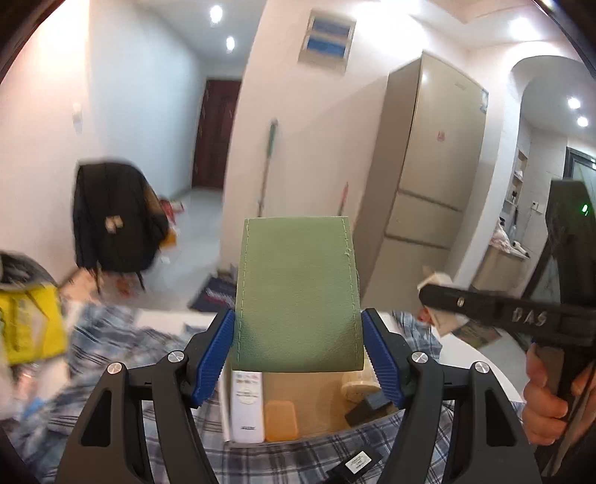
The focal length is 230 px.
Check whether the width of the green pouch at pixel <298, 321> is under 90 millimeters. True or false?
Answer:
true
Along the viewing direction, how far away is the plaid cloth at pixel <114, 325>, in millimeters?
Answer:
284 millimeters
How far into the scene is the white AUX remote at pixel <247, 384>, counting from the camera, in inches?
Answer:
10.4 inches
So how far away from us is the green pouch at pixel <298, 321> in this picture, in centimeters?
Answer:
11.6 centimeters
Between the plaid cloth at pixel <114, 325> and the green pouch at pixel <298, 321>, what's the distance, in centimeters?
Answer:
36.8 centimeters
